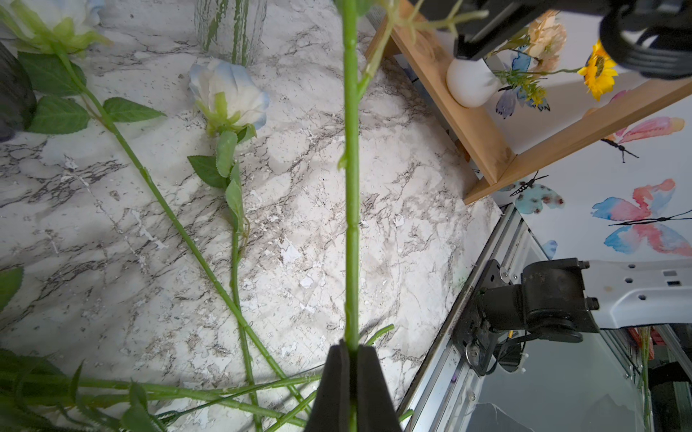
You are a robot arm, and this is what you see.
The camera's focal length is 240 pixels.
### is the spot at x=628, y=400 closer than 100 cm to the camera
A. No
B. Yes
B. Yes

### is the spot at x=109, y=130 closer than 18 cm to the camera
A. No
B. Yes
A. No

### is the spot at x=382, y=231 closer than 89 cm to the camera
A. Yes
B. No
A. Yes

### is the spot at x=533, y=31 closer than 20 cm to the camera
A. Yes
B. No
B. No

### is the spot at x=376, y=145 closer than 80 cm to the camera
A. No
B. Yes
B. Yes

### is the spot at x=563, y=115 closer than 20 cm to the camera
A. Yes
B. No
B. No

